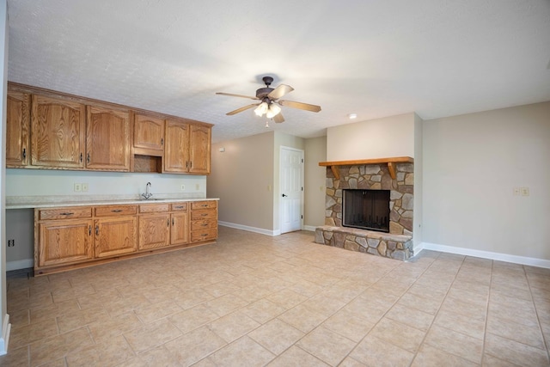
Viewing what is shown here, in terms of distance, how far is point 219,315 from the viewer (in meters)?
2.26

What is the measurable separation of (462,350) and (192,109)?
4.29 m

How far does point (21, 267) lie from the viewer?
3.32m

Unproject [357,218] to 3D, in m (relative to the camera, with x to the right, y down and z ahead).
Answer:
(1.65, 0.71, 5.06)

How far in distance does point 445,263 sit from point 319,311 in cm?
260

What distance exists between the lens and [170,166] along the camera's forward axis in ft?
14.8

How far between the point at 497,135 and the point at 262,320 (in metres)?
4.48

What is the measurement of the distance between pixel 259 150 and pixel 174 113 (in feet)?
7.07

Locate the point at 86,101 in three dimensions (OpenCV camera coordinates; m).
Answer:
(-2.75, -1.19, 3.66)

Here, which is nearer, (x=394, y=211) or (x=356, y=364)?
(x=356, y=364)

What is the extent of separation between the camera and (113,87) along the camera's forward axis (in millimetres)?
3234

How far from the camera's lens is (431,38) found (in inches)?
83.2

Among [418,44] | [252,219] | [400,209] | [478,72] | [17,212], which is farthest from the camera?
[252,219]

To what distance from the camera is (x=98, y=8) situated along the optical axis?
1.82 metres

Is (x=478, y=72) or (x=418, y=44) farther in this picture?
(x=478, y=72)

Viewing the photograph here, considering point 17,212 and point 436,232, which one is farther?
point 436,232

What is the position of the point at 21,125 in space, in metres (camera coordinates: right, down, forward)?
(-3.22, -0.73, 3.20)

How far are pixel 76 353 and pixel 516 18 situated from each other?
3963 millimetres

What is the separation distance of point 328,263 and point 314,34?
295 cm

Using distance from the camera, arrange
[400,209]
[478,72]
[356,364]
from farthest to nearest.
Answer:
[400,209] → [478,72] → [356,364]

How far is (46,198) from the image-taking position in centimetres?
356

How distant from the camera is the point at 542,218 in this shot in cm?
364

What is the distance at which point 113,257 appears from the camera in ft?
12.2
